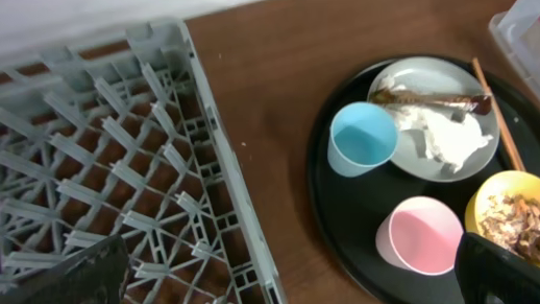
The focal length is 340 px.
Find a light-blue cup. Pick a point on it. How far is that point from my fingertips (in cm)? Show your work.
Where the fingertips would meet: at (291, 253), depth ≈ 9.5 cm
Light-blue cup: at (364, 132), depth ≈ 42.5 cm
Ahead = object depth − fingertip depth = 42.5 − 9.5 = 33.0 cm
Right of the fingertips ≈ 8.8 cm
Down from the fingertips ≈ -3.5 cm
Straight-line distance = √(ahead² + right² + down²) = √(33.0² + 8.8² + (-3.5)²) = 34.3 cm
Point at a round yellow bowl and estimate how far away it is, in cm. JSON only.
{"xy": [513, 183], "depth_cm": 42.2}
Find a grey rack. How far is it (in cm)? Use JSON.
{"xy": [98, 155], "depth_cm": 42.6}
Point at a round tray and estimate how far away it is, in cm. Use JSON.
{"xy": [352, 202], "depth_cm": 43.4}
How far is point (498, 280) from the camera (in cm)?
7.6
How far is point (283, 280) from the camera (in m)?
0.396
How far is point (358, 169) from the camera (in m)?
0.382
